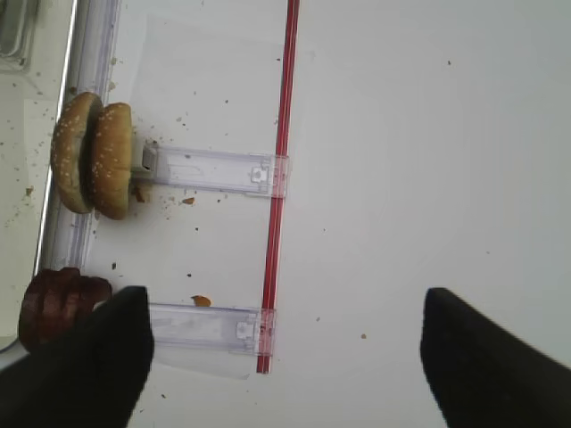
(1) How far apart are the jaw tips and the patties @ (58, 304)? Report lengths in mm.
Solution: The gap is 247 mm.
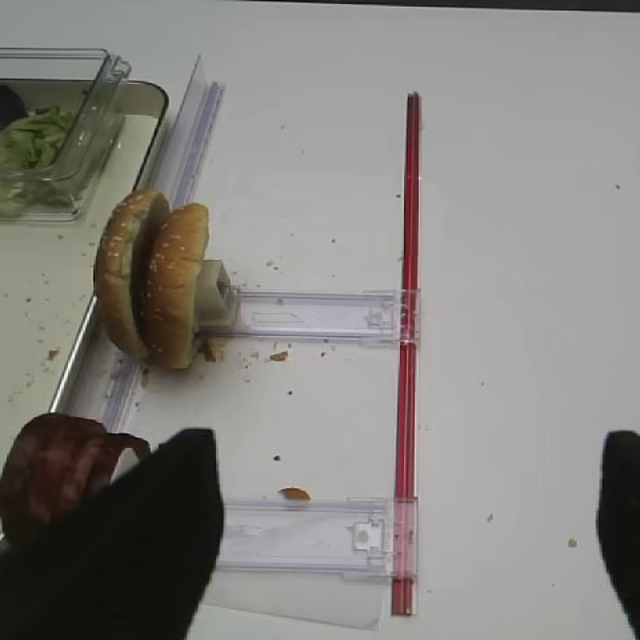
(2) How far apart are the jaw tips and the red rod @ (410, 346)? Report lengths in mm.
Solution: The gap is 279 mm.
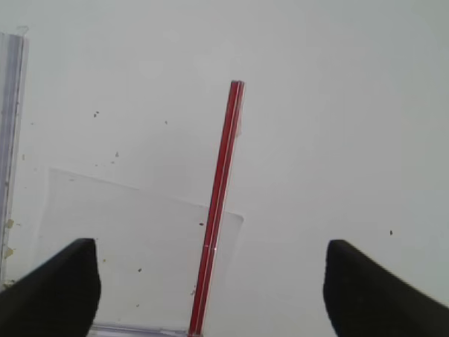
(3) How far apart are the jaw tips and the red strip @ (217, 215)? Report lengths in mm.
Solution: The gap is 179 mm.
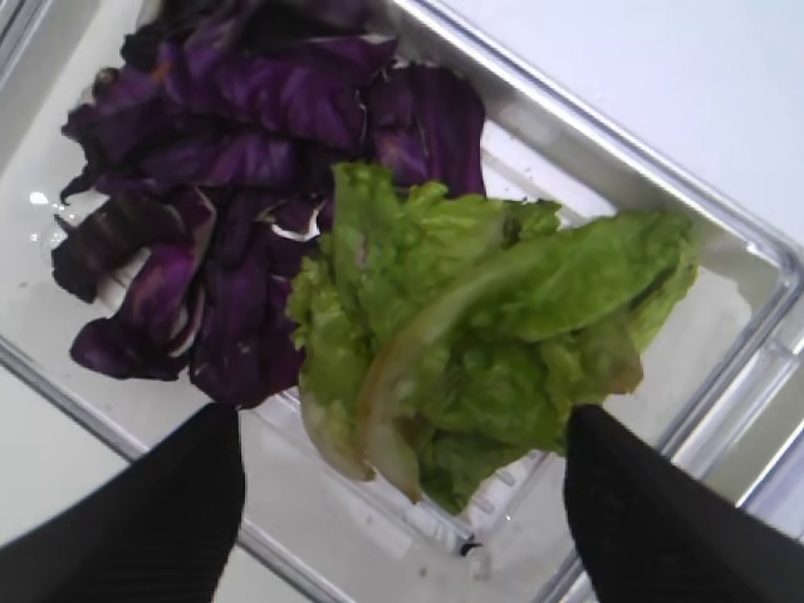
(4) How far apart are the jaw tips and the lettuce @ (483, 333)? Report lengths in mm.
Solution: The gap is 54 mm.
